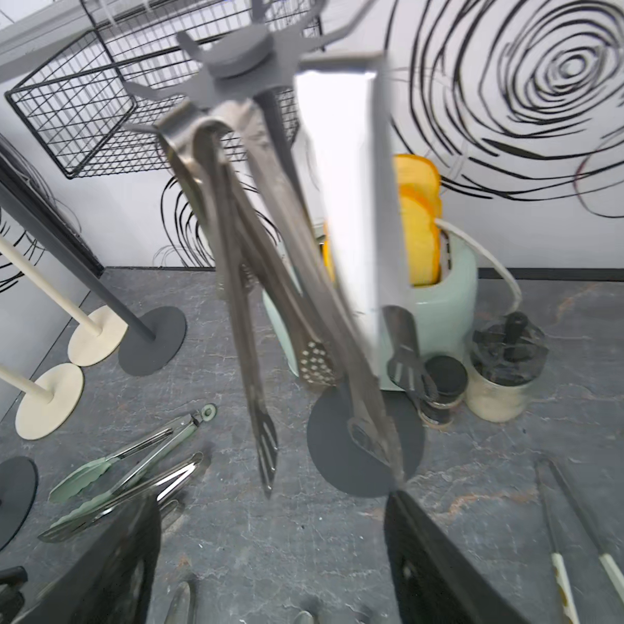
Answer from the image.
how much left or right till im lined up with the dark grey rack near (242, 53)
1.2 cm left
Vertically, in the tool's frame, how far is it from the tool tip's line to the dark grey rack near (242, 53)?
10.9 cm up
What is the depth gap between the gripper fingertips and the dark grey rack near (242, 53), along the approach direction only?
8.6 cm
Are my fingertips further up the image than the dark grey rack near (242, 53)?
no
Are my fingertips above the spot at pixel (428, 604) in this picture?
yes
